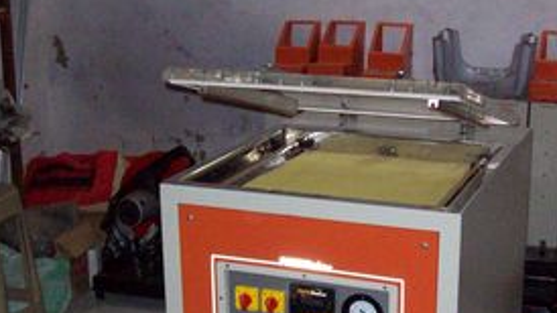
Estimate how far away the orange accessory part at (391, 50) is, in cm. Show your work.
Opposite edges: (387, 20), (387, 79)
True span: about 19.5 cm
Span in the image = 79 - 20 = 59 px
Focal length: about 1060 px
Distance from the camera = focal length * true span / span in the image = 1060 * 19.5 / 59 = 350.3 cm
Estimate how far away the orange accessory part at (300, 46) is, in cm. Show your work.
Opposite edges: (296, 19), (296, 72)
True span: about 18.3 cm
Span in the image = 72 - 19 = 53 px
Distance from the camera = focal length * true span / span in the image = 1060 * 18.3 / 53 = 366.0 cm
